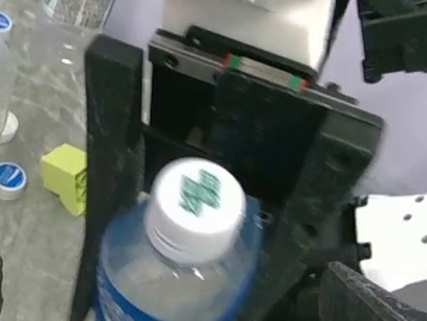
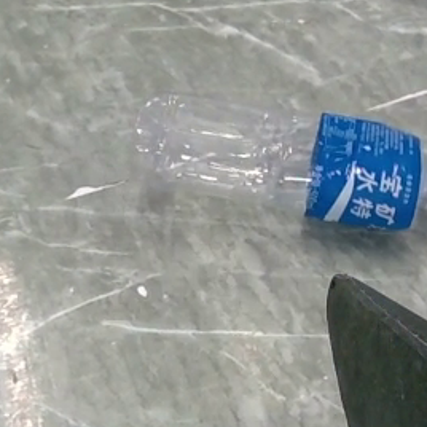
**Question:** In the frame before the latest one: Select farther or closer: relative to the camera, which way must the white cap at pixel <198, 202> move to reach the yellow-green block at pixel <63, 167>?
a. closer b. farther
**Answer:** b

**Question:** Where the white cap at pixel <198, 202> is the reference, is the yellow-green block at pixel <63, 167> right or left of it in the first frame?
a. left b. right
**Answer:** a

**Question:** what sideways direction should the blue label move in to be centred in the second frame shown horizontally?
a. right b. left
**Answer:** b

